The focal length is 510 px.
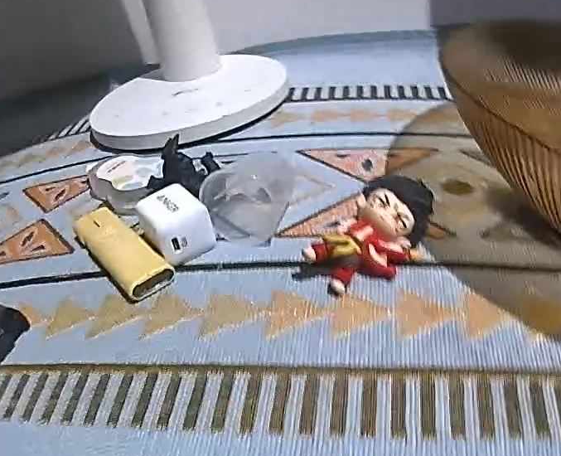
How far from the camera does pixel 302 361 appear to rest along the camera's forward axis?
186 mm

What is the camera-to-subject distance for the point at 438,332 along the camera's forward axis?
19.0cm

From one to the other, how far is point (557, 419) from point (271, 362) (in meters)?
0.109

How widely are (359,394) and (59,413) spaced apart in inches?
4.63

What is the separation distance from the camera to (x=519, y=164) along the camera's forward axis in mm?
182

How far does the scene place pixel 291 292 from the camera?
0.712 ft

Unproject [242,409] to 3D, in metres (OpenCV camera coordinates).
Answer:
(-0.013, 0.064, 0.172)

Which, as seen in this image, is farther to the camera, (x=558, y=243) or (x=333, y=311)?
(x=558, y=243)

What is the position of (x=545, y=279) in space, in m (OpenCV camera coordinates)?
(0.118, 0.015, 0.208)

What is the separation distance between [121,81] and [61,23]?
91 mm

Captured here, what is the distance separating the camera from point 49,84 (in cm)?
50.2

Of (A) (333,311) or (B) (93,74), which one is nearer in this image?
(A) (333,311)

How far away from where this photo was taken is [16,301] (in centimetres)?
24.3

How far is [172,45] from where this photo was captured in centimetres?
39.3

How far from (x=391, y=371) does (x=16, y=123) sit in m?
0.460

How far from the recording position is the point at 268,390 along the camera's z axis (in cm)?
17.7

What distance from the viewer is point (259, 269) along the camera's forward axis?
0.759ft

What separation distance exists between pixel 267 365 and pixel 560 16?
1.403 feet

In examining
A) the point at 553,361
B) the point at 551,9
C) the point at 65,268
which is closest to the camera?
the point at 553,361

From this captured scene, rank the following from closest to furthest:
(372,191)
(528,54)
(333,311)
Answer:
(333,311), (372,191), (528,54)

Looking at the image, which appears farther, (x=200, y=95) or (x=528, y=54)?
(x=200, y=95)

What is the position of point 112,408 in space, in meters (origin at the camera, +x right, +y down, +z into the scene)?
(-0.064, 0.067, 0.179)

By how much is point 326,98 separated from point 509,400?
10.75 inches
